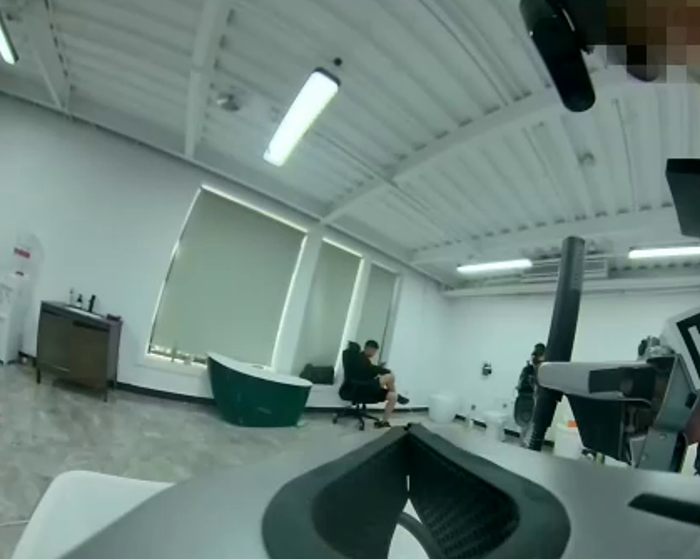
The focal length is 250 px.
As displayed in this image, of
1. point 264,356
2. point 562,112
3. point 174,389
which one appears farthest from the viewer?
point 264,356

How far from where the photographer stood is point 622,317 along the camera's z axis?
7.899 feet

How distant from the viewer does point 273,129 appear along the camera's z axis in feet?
8.257

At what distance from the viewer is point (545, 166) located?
188.4cm

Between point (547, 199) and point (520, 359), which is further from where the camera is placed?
point (520, 359)

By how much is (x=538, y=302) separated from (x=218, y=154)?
216.53 inches

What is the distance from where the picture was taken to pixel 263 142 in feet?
9.017

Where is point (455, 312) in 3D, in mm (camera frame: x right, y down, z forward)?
(2281, 721, 5104)

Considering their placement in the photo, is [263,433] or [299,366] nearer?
[263,433]

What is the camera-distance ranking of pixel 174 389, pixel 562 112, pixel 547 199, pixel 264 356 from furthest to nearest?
pixel 264 356
pixel 174 389
pixel 547 199
pixel 562 112

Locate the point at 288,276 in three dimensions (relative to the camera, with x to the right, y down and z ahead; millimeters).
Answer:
(-950, -56, 3900)

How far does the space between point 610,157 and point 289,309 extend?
430.2 cm

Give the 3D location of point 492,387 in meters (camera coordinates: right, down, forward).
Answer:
(2.580, 2.020, 3.899)

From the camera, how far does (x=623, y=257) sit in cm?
235.4

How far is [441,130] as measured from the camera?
202.0cm

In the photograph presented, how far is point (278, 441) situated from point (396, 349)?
2.754 meters

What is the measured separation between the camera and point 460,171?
2.407 metres

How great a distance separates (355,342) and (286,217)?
2.266 meters

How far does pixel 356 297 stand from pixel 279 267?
4.519 feet

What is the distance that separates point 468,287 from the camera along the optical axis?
15.664 feet

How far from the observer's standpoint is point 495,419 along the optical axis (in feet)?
10.357

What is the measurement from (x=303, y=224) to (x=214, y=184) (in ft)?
4.713

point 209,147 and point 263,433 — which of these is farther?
point 209,147
